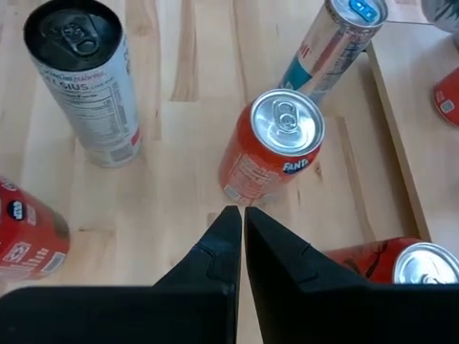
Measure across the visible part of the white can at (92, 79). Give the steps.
True span ~ 5.3 cm
Edge pixels: (55, 98), (130, 61)
Span in the image = sqrt((130 - 55)**2 + (98 - 61)**2) = 84 px
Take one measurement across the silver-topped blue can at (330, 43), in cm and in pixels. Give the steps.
True span ~ 4.9 cm
Edge pixels: (309, 31), (355, 57)
Span in the image = sqrt((355 - 309)**2 + (57 - 31)**2) = 53 px
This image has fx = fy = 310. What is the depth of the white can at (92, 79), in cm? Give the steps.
Depth = focal length * true span / span in the image = 310 * 5.3 / 84 = 19.6 cm
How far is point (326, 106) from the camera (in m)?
0.380
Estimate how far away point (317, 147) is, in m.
0.219
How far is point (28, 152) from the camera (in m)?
0.305
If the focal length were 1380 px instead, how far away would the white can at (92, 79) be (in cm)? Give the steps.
Depth = focal length * true span / span in the image = 1380 * 5.3 / 84 = 87.1 cm
